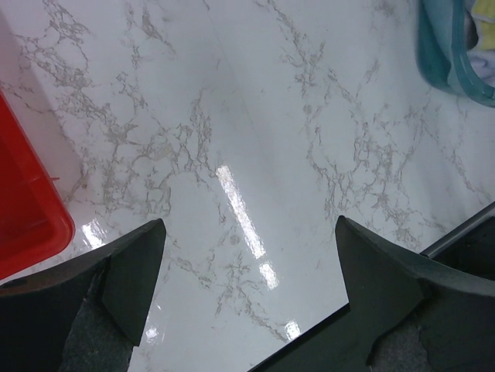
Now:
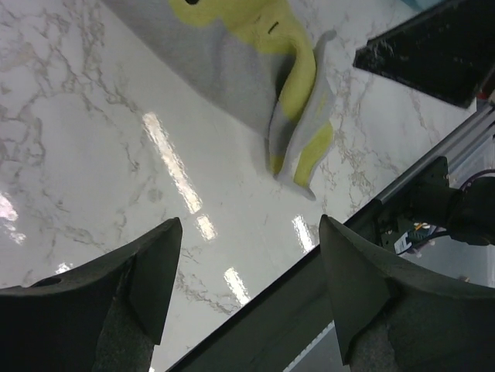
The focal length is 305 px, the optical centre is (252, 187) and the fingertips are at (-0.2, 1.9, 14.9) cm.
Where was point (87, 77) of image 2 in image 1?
[199, 161]
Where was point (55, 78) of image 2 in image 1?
[181, 163]
